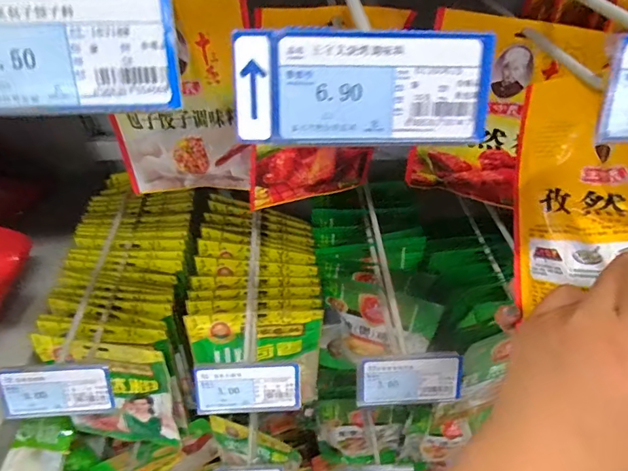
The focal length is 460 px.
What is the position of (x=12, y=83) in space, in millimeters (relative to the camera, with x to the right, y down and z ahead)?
(-105, -53, 159)

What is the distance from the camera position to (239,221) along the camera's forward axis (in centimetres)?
54.9

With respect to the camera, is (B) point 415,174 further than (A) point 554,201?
Yes

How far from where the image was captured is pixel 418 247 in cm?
52.7

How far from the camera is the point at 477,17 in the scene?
315mm

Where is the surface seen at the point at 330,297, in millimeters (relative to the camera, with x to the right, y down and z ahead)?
(18, 68, 508)

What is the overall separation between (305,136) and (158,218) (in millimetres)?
410

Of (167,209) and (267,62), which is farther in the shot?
(167,209)

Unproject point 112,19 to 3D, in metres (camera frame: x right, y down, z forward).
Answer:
(-0.068, -0.073, 0.154)

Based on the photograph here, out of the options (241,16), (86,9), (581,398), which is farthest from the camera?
(241,16)

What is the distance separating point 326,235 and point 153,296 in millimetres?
205

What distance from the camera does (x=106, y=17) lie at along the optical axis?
0.154 m

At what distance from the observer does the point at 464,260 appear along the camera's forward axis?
1.686 feet

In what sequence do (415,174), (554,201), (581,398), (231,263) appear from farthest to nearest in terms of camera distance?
1. (231,263)
2. (415,174)
3. (554,201)
4. (581,398)

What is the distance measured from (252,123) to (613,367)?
190 millimetres

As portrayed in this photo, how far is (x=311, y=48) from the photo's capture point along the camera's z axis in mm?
165

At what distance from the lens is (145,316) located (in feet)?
1.449

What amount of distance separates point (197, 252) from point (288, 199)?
15.3cm

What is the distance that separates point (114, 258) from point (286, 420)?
17.12 inches

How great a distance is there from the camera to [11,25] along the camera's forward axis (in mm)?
153

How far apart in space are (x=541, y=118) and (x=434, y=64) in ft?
0.489

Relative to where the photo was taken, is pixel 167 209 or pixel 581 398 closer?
pixel 581 398

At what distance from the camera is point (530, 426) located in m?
0.218
